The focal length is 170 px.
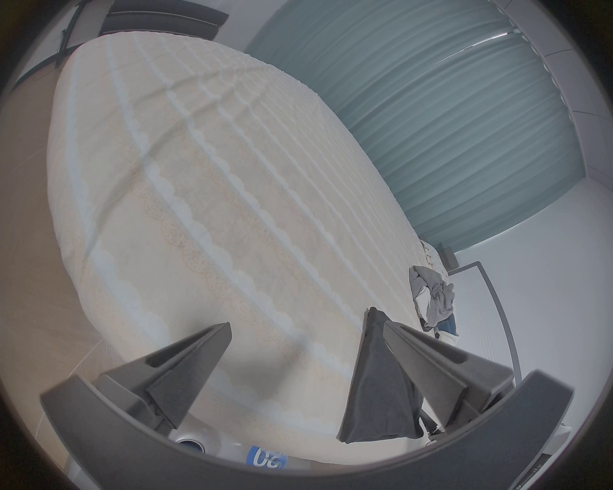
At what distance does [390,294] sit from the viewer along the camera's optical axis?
1.193 feet

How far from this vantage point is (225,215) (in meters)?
0.156

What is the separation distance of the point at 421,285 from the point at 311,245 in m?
0.531

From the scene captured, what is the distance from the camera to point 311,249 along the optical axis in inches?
8.96

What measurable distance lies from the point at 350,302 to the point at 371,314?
46 millimetres

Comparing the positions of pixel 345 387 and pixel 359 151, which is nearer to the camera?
pixel 345 387

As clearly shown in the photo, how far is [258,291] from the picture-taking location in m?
0.151

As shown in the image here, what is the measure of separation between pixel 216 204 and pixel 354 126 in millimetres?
1625

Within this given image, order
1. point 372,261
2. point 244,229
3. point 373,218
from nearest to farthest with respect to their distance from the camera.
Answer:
point 244,229 < point 372,261 < point 373,218

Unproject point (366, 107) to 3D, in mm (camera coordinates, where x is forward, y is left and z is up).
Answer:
(1144, -540, 1214)

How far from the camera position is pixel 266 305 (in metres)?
0.150

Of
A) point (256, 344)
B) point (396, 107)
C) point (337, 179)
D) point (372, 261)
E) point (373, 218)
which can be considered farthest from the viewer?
point (396, 107)

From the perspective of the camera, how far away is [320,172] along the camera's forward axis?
1.156 ft

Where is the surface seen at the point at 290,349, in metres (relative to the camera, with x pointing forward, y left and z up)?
(0.146, 0.015, -0.103)

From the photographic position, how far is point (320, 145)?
434 mm

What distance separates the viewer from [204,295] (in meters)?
0.115

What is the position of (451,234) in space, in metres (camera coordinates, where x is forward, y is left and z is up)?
(1.357, -1.507, 0.107)

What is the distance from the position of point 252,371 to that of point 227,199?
0.551 ft

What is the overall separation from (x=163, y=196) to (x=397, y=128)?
1687mm

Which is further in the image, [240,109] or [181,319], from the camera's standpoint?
[240,109]

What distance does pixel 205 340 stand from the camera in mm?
69

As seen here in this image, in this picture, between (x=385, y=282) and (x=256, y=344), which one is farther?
(x=385, y=282)

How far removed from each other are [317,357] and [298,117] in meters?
0.570
